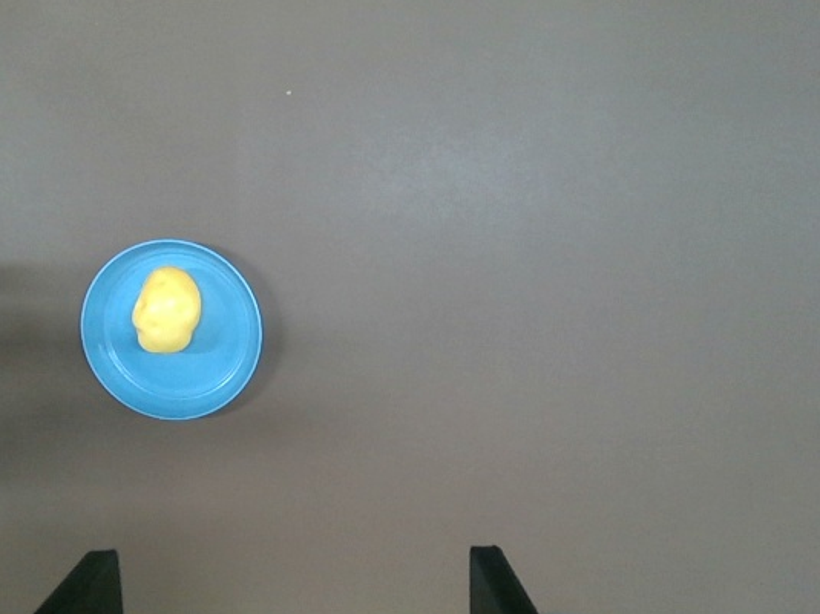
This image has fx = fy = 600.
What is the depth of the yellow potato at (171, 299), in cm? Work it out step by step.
True span ~ 9.2 cm
Opposite edges: (150, 351), (184, 271)
Apparent span = sqrt((184 - 150)**2 + (351 - 271)**2) = 87 px
Depth = focal length * true span / apparent span = 600 * 9.2 / 87 = 63.4 cm
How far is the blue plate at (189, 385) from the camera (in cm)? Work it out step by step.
True span ~ 19.8 cm
Opposite edges: (171, 239), (171, 418)
Apparent span = 418 - 239 = 179 px
Depth = focal length * true span / apparent span = 600 * 19.8 / 179 = 66.4 cm
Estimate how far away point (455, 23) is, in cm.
60.3
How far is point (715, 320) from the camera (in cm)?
64.5
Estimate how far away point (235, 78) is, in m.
0.62
